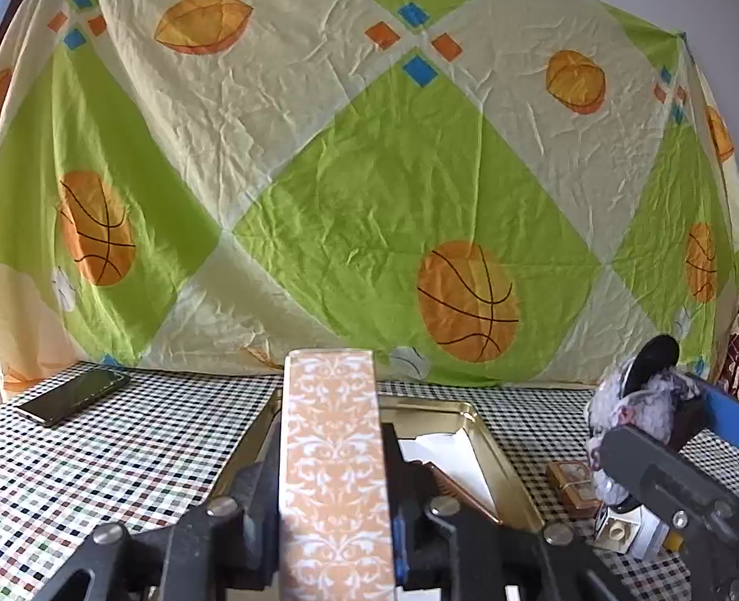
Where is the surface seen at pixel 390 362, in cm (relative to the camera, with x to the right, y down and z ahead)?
(2.9, 8.4, 51.2)

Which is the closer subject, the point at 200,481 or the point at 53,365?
the point at 200,481

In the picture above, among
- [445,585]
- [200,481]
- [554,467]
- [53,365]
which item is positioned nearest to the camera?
[445,585]

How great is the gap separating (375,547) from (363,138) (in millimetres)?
450

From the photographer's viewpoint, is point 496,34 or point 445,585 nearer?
point 445,585

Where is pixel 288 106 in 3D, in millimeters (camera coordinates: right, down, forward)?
(-94, -245, 420)

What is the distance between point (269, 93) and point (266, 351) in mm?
341

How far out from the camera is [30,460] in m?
0.21

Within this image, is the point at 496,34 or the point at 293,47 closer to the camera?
the point at 293,47

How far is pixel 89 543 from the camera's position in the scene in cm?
5.0

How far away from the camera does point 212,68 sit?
1.298ft

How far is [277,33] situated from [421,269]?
375 millimetres

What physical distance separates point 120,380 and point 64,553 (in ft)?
0.99

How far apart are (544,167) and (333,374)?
1.662ft

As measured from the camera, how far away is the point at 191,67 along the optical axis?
39.0cm

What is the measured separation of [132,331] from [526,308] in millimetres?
540

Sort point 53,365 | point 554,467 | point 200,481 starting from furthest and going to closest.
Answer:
point 53,365 > point 554,467 > point 200,481

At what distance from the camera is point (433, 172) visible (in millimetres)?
458

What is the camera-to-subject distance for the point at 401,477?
0.285 feet

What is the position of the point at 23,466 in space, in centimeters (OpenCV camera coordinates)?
(-30.1, 13.8, 20.1)

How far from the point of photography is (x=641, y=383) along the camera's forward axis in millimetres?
113

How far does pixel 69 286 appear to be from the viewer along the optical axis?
1.347 ft

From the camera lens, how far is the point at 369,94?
432 mm
